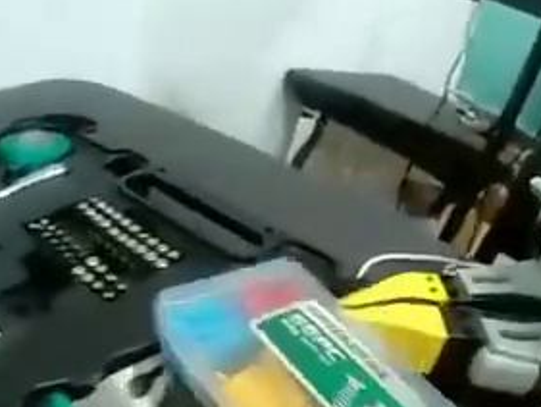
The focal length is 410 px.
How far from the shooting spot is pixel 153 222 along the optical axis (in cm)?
23.7

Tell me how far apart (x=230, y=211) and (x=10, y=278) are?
13.9 centimetres

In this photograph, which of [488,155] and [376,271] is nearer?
[376,271]

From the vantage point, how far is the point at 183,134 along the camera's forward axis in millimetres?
435

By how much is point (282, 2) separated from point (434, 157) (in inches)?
21.16

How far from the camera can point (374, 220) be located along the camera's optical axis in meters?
0.360

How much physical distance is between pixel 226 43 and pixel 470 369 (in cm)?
86.7

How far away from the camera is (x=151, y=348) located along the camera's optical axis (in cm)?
15.8

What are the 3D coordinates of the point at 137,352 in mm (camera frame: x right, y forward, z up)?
(-56, 154, -59)

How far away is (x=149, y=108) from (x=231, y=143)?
5.01 inches

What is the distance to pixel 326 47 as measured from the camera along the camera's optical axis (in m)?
1.213

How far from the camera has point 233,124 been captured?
105.2cm

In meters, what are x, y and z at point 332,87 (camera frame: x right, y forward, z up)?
(0.162, 1.090, 0.324)

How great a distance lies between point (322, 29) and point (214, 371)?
1.181 meters

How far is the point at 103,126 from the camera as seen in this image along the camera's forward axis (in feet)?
1.255

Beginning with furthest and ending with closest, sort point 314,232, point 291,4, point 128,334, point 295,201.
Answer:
point 291,4
point 295,201
point 314,232
point 128,334

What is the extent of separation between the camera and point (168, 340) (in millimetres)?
142

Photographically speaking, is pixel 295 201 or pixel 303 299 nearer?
pixel 303 299

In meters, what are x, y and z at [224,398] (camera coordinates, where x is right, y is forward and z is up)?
(-0.017, 0.128, -0.066)

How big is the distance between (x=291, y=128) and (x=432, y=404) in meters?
1.182

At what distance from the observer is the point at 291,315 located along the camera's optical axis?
0.531 ft

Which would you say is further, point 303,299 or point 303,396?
point 303,299

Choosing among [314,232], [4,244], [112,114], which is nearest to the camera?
[4,244]
